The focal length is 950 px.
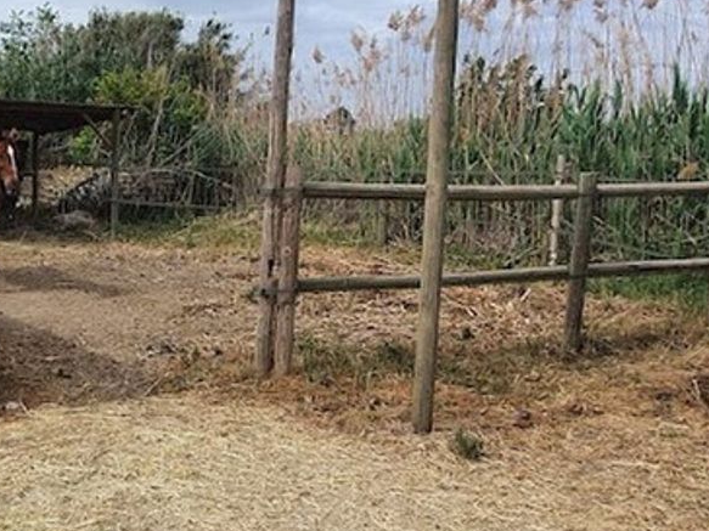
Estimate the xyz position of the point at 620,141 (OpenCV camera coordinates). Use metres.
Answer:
(2.31, -1.14, 9.18)

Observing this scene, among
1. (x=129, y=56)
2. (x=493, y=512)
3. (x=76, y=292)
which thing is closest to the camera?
(x=493, y=512)

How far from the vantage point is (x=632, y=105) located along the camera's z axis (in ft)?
30.2

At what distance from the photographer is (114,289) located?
28.0ft

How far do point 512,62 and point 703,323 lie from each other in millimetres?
4201

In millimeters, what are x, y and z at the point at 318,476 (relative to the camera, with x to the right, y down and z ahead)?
(-170, 808, 3677)

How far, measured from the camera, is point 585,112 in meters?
9.37

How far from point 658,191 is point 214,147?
9.31 metres

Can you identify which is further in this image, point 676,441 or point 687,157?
point 687,157

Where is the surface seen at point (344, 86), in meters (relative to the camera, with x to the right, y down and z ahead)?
(-0.23, -2.41, 12.85)

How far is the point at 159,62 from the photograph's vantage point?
22846mm

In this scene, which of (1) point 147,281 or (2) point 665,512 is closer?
(2) point 665,512

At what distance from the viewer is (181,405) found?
183 inches

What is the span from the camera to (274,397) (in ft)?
16.0

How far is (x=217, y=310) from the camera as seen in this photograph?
7498mm

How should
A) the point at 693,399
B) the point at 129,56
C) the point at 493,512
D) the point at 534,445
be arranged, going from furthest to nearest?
the point at 129,56
the point at 693,399
the point at 534,445
the point at 493,512

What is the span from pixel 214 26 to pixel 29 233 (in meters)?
13.0

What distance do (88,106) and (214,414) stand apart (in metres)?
8.12

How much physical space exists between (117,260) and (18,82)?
10.9 meters

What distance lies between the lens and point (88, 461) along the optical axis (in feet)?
11.7

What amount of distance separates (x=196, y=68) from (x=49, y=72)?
3.84 metres

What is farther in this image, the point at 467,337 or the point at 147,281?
the point at 147,281

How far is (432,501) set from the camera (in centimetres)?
353
